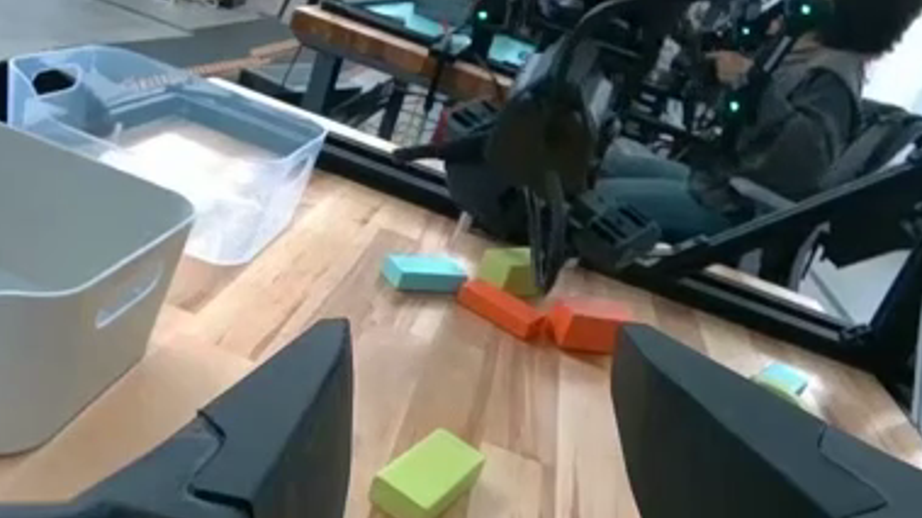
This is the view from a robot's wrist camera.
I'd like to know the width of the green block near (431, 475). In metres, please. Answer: Roughly 0.03 metres
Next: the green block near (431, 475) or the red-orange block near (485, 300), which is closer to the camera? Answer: The green block
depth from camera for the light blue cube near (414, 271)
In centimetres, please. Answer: Roughly 57 centimetres
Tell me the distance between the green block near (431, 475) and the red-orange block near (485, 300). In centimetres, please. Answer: Roughly 23 centimetres
